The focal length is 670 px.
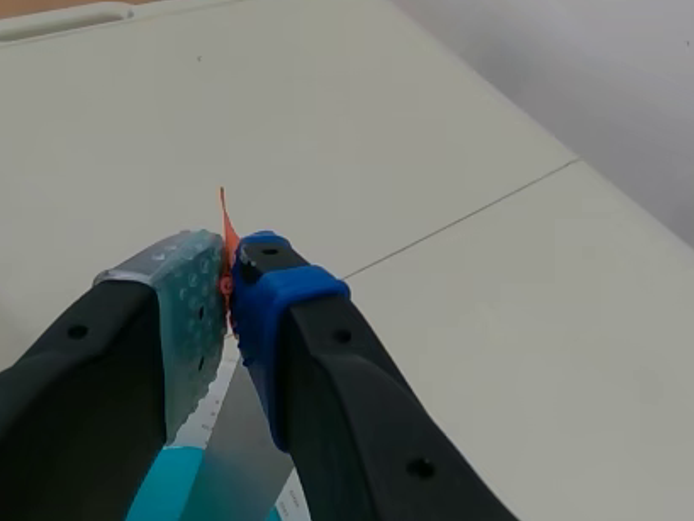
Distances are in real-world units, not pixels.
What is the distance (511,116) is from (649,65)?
0.514ft

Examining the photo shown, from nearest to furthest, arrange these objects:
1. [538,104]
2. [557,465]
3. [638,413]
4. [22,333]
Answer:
1. [22,333]
2. [557,465]
3. [638,413]
4. [538,104]

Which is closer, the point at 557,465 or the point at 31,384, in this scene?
the point at 31,384

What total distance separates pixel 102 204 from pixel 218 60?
0.16 m

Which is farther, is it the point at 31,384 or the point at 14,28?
the point at 14,28

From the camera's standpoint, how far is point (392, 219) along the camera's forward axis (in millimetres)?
406

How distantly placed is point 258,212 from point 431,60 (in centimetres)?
23.1

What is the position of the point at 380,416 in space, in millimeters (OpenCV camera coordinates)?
(4, 17, 74)

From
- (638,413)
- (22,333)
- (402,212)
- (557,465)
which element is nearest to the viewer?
(22,333)

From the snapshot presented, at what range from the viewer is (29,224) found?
1.091ft

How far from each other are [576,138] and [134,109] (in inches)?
16.78

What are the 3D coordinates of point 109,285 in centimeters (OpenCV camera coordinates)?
(-3.6, 0.4, 9.9)

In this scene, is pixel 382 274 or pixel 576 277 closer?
pixel 382 274

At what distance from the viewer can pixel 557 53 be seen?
24.77 inches

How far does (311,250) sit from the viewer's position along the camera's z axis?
372mm

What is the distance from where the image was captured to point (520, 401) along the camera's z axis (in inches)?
13.69

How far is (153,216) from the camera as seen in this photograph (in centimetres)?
35.8

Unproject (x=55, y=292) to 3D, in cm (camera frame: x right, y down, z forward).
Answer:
(-14.1, 1.6, 31.2)

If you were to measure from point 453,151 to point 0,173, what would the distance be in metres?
0.29

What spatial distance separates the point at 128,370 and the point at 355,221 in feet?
1.02

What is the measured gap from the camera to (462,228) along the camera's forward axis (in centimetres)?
41.6

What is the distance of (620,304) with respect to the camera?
411 millimetres

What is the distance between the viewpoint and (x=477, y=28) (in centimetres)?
68.1
